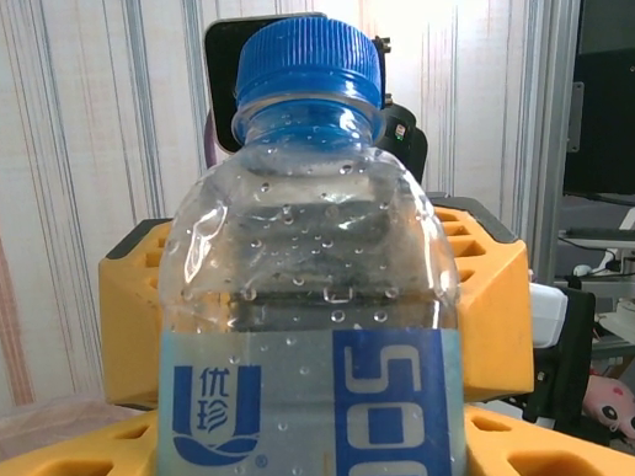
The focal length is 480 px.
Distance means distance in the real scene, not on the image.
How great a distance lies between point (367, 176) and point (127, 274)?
0.058m

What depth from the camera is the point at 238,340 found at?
6.9 centimetres

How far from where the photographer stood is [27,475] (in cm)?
6.4

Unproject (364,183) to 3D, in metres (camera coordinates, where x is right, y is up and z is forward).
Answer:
(0.008, 0.009, 0.081)

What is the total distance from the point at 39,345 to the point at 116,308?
674mm

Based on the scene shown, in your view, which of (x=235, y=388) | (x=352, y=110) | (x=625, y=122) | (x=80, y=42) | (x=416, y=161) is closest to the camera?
(x=235, y=388)

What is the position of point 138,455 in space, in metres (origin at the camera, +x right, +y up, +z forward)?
(-0.027, -0.033, 0.070)

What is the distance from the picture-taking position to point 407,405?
6.5 centimetres

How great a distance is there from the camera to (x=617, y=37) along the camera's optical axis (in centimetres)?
81.9

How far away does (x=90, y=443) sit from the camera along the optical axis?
0.074 meters

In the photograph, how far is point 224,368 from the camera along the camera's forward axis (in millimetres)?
67

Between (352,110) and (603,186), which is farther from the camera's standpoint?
(603,186)

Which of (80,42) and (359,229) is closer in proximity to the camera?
(359,229)

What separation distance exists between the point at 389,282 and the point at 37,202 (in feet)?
2.189

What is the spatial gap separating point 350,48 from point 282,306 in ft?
0.182

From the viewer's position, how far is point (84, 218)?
2.074 ft

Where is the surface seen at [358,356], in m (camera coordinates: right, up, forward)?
(0.006, -0.016, 0.067)

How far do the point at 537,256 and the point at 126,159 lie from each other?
617 millimetres

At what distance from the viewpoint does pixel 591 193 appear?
85.2 centimetres

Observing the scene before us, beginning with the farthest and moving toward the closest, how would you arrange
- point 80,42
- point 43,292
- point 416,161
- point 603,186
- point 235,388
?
point 603,186 > point 43,292 > point 80,42 > point 416,161 > point 235,388

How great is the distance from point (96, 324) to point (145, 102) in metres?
0.316

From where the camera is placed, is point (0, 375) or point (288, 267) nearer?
point (288, 267)

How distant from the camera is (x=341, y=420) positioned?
6.4 centimetres
